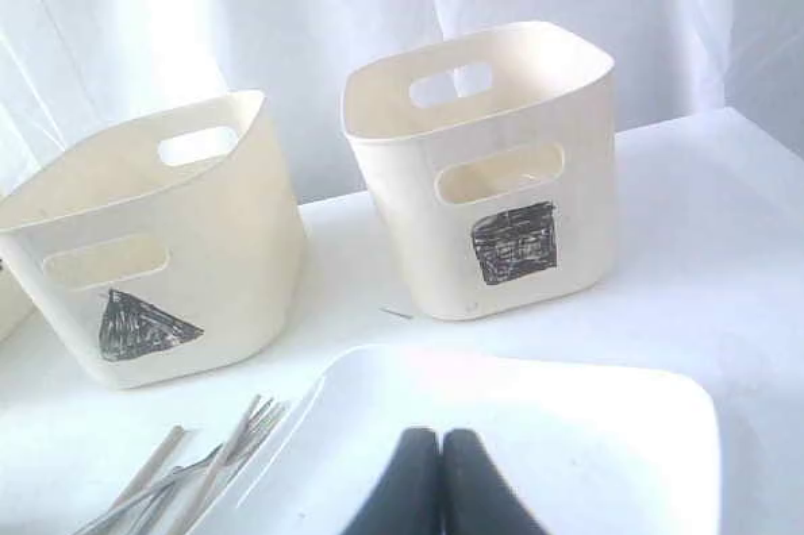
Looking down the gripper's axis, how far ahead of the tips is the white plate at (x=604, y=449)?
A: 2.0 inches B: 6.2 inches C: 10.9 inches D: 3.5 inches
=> B: 6.2 inches
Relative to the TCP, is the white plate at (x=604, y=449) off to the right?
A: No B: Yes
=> B: Yes
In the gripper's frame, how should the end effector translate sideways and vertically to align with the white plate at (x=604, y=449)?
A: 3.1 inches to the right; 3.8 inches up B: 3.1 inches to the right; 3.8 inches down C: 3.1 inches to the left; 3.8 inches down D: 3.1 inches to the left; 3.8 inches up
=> B: 3.1 inches to the right; 3.8 inches down
